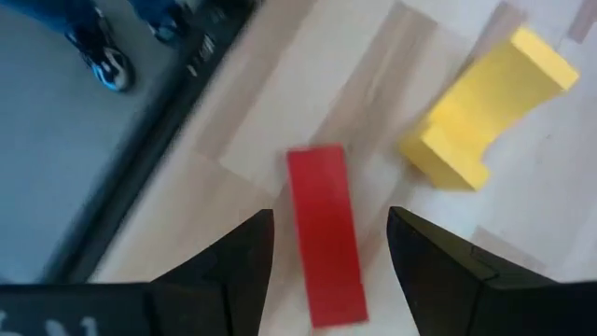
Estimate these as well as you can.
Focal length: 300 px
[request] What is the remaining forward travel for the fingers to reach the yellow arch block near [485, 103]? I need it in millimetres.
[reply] 37 mm
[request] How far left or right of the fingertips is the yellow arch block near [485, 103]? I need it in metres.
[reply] 0.069 m to the right
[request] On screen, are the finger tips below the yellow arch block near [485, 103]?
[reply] yes
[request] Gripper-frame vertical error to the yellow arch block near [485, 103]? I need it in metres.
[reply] 0.037 m up
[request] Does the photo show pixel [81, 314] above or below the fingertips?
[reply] below
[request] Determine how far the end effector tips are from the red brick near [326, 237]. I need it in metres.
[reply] 0.020 m
